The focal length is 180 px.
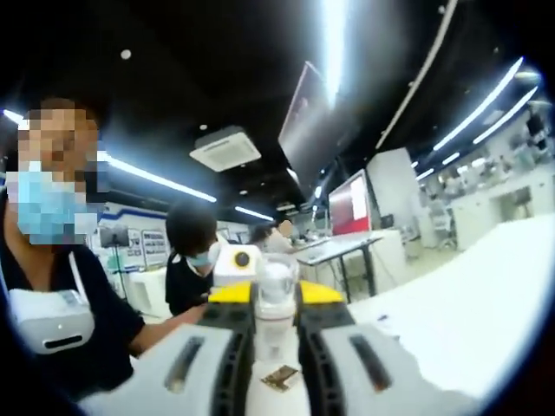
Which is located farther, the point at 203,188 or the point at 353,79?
the point at 203,188

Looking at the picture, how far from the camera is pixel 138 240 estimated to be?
405.0 cm

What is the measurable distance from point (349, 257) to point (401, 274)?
68.7 cm

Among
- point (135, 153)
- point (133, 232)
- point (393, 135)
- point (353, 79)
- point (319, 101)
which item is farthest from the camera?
point (133, 232)

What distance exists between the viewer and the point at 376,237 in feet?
1.869

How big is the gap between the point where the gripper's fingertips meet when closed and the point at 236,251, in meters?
0.142

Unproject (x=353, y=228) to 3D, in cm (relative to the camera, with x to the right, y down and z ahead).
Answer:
(30.8, 9.4, 68.3)

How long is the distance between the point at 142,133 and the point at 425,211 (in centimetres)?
492.5

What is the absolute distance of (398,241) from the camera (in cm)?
167.4

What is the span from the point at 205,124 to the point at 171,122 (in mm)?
495

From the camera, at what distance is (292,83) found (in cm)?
186.7

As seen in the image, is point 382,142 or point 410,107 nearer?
point 410,107

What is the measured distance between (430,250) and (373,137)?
9.064 feet

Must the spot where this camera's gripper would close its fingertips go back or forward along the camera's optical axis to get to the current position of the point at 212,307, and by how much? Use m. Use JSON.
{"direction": "back", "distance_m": 0.052}

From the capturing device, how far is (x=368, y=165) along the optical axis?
4415 millimetres

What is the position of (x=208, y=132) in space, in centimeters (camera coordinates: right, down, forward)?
(-101.6, -108.5, 242.5)

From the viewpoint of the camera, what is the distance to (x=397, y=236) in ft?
5.543

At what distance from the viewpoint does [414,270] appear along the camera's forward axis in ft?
6.489

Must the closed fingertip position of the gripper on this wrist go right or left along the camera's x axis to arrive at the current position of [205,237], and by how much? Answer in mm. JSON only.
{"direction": "left", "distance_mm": 262}

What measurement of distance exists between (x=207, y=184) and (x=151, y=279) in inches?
105.86

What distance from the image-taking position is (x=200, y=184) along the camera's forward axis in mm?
4192

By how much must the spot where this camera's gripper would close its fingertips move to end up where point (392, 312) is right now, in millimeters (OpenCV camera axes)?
(278, 214, 199)

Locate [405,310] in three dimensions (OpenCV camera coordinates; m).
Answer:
(0.314, 0.259, 0.304)

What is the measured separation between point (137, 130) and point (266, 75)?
188.0 cm

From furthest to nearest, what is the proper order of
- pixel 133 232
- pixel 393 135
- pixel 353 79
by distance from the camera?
pixel 133 232 > pixel 393 135 > pixel 353 79

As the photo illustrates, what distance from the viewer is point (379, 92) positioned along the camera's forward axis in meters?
2.122

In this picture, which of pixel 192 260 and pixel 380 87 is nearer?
pixel 192 260
